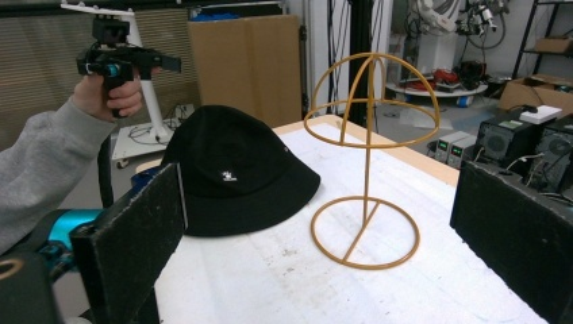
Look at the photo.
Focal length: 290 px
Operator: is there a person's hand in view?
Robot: yes, at upper left holding a device
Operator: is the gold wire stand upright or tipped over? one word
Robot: upright
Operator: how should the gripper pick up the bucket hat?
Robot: pinch the brim gently and lift
Operator: How far away from the viewer does point (x=566, y=99) sit (m)?
Robot: about 2.34m
